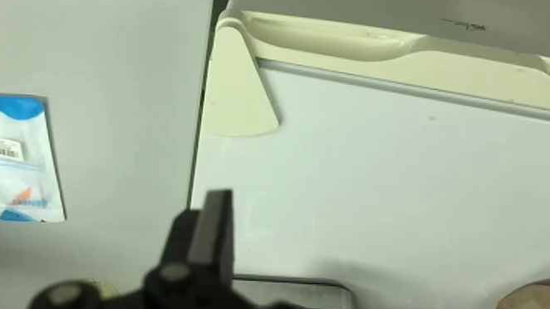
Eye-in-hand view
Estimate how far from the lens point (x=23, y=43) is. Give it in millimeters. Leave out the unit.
706
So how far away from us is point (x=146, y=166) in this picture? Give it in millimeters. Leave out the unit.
798
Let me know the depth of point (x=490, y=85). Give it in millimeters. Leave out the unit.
543
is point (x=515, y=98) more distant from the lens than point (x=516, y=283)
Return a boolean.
False
